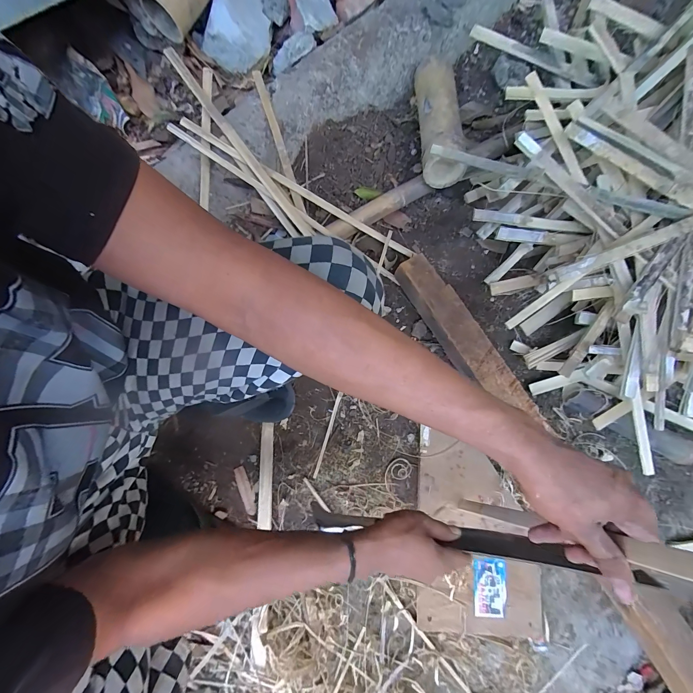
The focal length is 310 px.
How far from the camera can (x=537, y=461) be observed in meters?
0.248

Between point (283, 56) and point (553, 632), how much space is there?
1.208 m

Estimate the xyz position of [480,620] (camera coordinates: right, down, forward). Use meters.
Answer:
(0.229, 0.468, 0.528)

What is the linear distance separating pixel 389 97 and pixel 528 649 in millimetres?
1102

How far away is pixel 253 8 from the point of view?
67.5 cm

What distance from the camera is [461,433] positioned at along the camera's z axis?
25.3cm

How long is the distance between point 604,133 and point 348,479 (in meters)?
0.703

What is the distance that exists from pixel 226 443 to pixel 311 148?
0.623 metres

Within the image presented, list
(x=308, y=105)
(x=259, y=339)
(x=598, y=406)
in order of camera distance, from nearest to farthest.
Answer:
(x=259, y=339), (x=598, y=406), (x=308, y=105)

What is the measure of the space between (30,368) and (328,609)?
0.571 m

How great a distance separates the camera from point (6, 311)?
0.183 m

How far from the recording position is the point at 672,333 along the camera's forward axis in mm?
478

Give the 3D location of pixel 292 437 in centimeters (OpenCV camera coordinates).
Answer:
(-10.4, 17.7, 60.0)

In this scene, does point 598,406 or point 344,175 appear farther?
point 344,175

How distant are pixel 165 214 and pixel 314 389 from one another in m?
0.457

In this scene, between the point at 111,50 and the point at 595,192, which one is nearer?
the point at 595,192

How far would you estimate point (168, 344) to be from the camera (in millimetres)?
345

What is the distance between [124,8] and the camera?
683 millimetres

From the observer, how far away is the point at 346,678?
1.667 feet

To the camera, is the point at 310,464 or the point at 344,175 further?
the point at 344,175

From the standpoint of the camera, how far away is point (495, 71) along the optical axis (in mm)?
748

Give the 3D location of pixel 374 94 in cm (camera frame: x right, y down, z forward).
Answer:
(6.1, -54.2, 66.4)

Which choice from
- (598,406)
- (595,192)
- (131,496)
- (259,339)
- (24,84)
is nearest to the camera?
(24,84)
